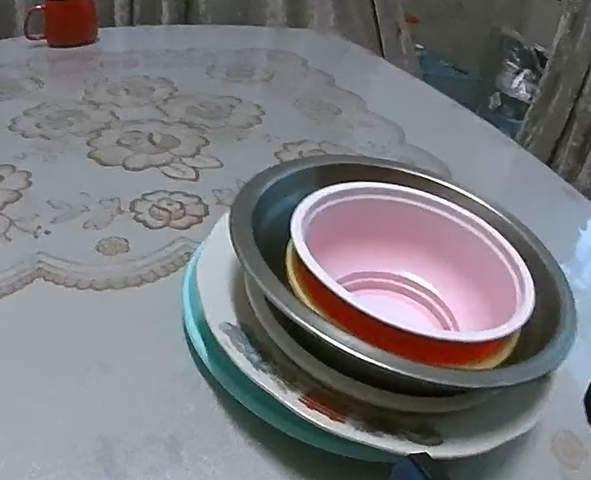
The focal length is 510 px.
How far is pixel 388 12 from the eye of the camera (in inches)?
72.43

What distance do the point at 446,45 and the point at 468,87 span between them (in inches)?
12.98

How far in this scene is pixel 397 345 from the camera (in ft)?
0.590

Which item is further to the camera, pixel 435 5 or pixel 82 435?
pixel 435 5

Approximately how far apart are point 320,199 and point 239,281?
56 millimetres

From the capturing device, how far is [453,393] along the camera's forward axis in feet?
0.634

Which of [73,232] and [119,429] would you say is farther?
[73,232]

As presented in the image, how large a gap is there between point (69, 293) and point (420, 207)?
20.1 cm

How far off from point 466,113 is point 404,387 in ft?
1.946

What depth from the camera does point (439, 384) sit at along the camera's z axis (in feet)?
0.544

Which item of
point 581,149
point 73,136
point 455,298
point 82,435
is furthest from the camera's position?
point 581,149

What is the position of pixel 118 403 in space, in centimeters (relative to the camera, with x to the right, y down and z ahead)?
(-8.0, 7.5, 21.3)

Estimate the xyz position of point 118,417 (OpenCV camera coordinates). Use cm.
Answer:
(-7.8, 8.0, 20.7)

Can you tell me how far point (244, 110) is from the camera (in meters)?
0.541

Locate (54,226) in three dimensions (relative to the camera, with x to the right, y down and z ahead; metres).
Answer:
(-0.162, -0.012, 0.317)

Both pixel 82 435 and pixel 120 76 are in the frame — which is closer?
pixel 82 435

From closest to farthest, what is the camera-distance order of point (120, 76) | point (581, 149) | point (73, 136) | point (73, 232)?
point (73, 232), point (73, 136), point (120, 76), point (581, 149)

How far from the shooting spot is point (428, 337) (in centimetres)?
17.6

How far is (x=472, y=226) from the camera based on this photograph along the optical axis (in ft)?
0.848

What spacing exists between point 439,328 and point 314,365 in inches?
3.50

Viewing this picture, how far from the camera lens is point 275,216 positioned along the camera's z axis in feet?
0.829

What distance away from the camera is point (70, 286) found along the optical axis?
271 mm

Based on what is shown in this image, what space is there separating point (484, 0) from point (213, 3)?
1537 millimetres
